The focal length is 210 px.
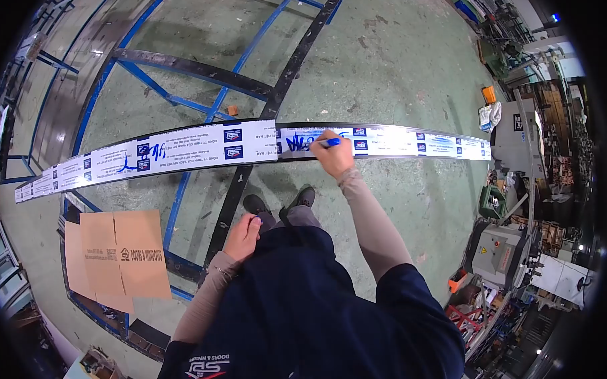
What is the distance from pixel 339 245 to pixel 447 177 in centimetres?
148.7

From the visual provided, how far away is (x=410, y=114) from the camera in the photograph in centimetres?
162.8

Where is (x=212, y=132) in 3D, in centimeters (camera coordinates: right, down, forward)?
(-21.1, -13.5, 43.2)

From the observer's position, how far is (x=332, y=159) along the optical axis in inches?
17.54

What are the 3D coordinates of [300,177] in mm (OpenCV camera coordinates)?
(-20, -82, 1440)

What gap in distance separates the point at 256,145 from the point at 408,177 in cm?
160.5

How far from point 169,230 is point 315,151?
1.127 meters

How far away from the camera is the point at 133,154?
1.268 feet

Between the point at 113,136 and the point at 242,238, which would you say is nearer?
the point at 242,238

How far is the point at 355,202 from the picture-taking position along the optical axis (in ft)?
1.405

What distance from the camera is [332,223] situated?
1.501m

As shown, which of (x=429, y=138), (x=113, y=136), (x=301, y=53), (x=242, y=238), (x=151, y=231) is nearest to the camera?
(x=242, y=238)

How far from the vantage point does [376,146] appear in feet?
1.892

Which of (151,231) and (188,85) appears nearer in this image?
(151,231)

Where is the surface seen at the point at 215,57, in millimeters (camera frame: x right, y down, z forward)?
(-682, -1060, 1265)

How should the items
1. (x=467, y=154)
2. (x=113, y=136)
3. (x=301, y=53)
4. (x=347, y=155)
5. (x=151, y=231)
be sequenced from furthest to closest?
(x=113, y=136) → (x=467, y=154) → (x=301, y=53) → (x=151, y=231) → (x=347, y=155)

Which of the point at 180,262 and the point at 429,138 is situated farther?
the point at 429,138

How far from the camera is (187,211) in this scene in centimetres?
128.0

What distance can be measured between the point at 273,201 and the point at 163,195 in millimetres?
830

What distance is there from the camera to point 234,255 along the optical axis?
396 millimetres

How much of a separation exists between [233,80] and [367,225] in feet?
1.777

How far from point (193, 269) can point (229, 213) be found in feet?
0.779

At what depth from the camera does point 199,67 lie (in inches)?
19.63
